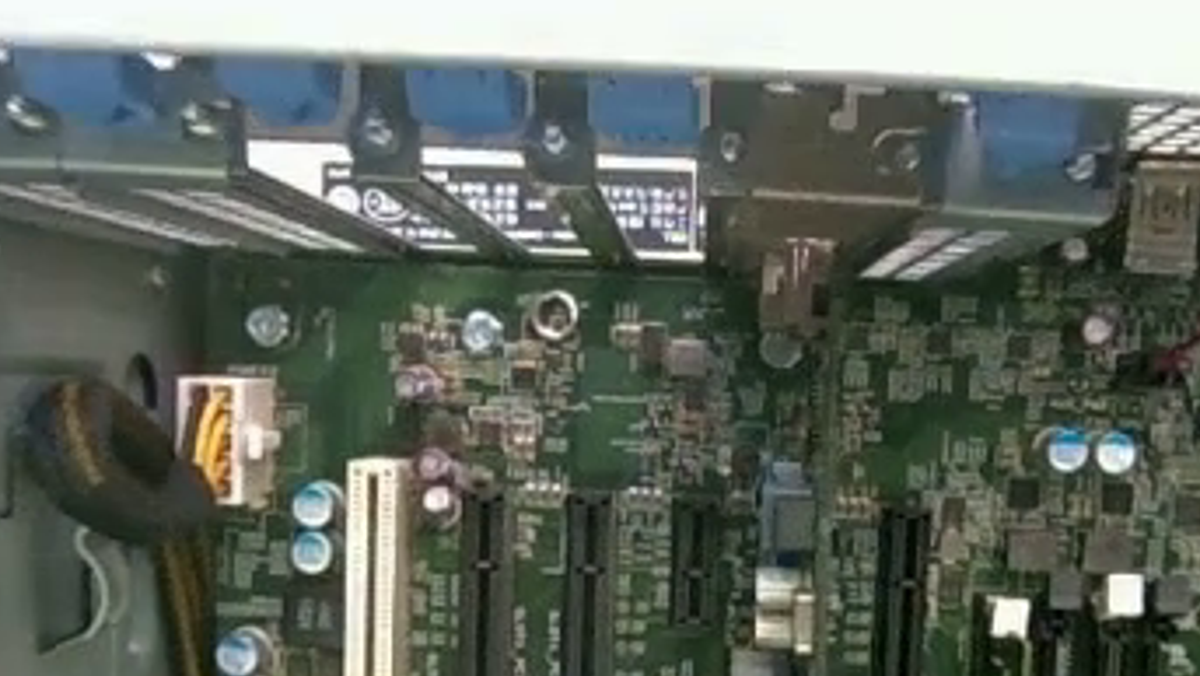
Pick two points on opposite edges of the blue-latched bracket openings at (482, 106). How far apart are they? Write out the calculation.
Physical span ≈ 1.2 cm
Edges: (414, 106), (526, 106)
Span in the image = 526 − 414 = 112 px
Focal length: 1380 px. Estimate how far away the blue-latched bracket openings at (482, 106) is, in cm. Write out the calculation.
Depth = focal length × physical span / span in the image = 1380 × 1.2 / 112 = 14.8 cm
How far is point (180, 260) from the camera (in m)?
0.263
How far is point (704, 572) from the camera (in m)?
0.268
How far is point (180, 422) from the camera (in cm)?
24.3
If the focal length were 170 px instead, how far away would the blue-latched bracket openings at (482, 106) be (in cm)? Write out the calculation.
Depth = focal length × physical span / span in the image = 170 × 1.2 / 112 = 1.8 cm
